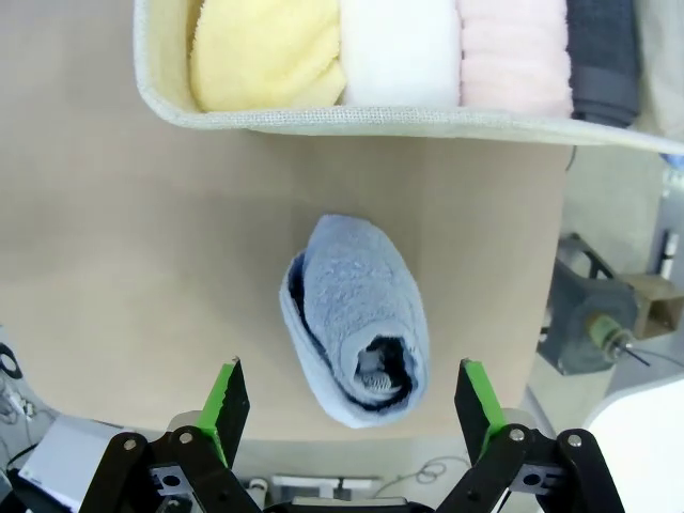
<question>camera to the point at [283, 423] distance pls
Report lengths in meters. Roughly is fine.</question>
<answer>0.37</answer>
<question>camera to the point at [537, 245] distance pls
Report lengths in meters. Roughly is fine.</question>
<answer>0.30</answer>
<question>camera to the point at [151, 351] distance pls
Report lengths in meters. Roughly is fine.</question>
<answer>0.34</answer>
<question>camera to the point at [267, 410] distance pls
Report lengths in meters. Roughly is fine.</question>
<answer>0.37</answer>
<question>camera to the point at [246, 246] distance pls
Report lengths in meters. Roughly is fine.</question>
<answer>0.30</answer>
